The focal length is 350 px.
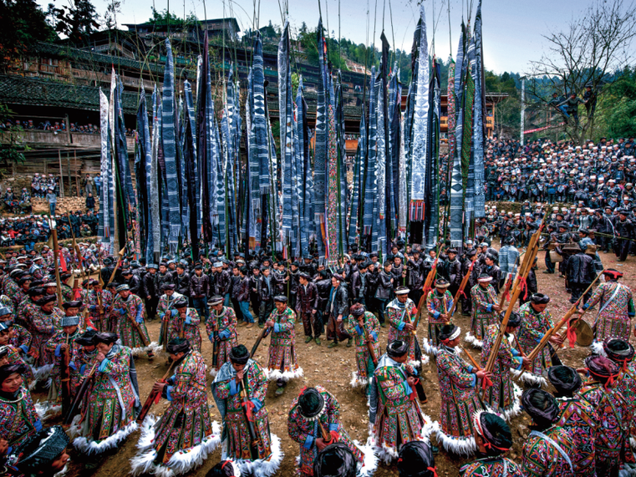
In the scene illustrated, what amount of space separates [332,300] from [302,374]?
204cm

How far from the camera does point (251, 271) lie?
9.86m

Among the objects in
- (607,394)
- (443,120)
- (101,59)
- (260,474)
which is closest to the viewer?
(607,394)

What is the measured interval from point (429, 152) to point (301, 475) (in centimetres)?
665

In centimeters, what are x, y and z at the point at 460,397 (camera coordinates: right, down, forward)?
(186, 207, 450)

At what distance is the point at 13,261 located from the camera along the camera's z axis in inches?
490

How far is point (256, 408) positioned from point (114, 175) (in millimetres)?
7250

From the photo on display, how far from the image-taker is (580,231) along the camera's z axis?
402 inches

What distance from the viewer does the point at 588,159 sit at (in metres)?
19.1

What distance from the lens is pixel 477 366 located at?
430 cm

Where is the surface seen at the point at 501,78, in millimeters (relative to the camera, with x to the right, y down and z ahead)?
(24587, -21522, 45977)

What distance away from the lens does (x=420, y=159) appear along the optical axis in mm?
7219

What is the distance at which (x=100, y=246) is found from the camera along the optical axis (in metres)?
11.7

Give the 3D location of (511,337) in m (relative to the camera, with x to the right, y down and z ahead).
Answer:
(3.29, 1.68, 5.80)

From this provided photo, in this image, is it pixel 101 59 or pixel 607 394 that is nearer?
pixel 607 394

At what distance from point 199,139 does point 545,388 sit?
340 inches

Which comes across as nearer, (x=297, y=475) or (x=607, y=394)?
(x=607, y=394)

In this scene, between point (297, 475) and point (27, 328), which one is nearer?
point (297, 475)

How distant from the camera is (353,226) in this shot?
350 inches

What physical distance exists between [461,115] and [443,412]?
531 centimetres

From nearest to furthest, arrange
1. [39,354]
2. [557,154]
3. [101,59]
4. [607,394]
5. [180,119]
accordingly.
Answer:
[607,394] → [39,354] → [180,119] → [557,154] → [101,59]

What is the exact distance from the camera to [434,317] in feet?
23.4

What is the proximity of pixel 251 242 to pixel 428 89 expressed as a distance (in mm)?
5519
